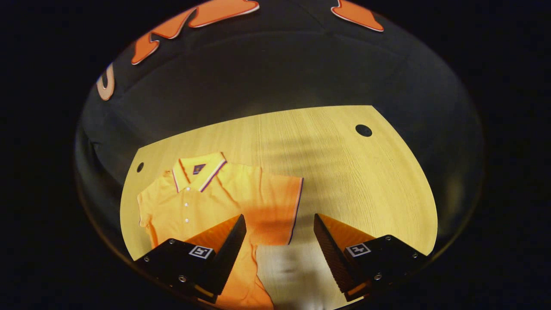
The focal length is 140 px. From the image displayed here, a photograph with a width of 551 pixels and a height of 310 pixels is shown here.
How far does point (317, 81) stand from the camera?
0.310 meters

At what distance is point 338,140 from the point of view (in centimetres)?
32.7

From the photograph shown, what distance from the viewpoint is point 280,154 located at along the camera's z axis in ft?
1.066

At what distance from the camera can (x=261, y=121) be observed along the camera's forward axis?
414 mm

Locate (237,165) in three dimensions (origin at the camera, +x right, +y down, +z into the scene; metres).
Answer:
(-0.090, 0.020, 0.313)

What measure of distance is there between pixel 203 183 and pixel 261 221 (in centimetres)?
16.9

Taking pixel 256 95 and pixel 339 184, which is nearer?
pixel 339 184

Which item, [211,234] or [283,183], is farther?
[283,183]

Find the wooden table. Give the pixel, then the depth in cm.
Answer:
(344, 172), 27.0 cm

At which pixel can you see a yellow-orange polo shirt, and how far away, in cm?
[206,202], 26.3 cm

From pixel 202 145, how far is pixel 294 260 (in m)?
0.416

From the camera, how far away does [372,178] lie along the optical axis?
245 mm

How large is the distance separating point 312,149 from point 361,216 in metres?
0.206

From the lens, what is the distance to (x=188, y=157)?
1.185ft

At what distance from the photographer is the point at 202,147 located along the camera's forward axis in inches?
14.92

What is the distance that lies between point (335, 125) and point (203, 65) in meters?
0.401

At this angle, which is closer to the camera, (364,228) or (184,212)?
(364,228)

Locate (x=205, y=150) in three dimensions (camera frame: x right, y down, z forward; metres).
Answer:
(-0.210, -0.029, 0.371)

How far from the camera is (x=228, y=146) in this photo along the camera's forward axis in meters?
0.366
